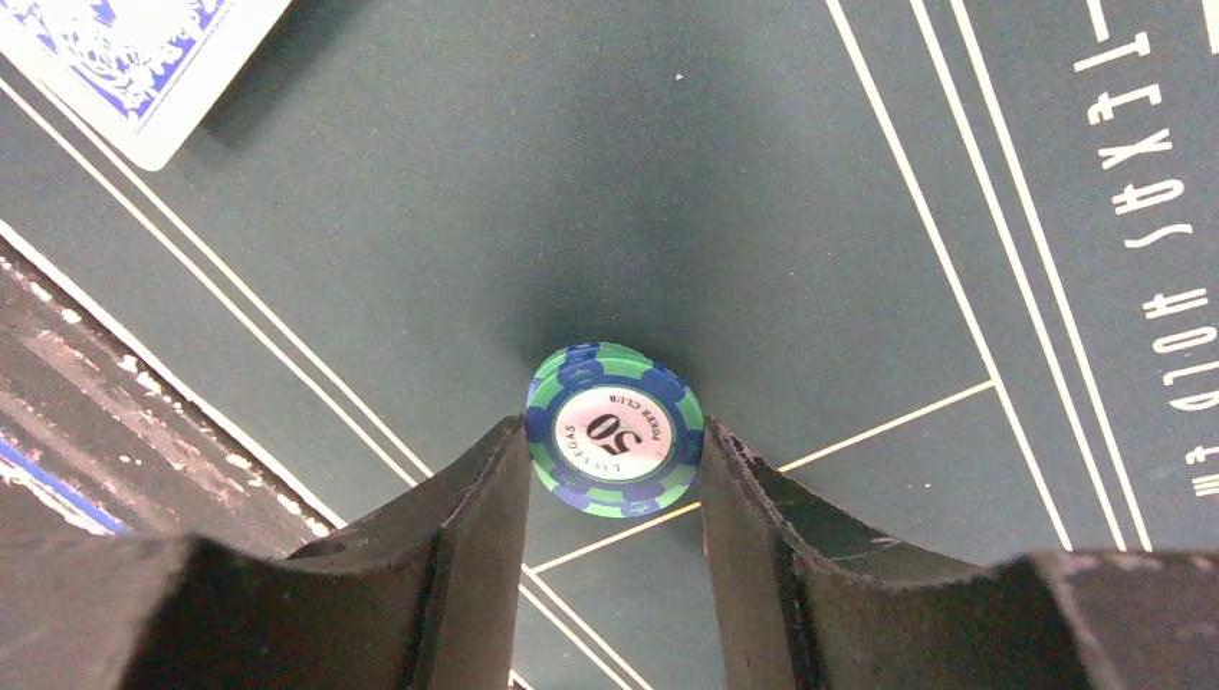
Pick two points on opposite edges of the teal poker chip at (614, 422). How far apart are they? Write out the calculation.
Real size ~ 4.4 cm
Edges: (602, 515), (625, 346)
Apparent size = sqrt((625 - 602)**2 + (515 - 346)**2) = 171 px
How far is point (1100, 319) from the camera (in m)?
0.15
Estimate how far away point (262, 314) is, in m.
0.16
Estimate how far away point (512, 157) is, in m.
0.14
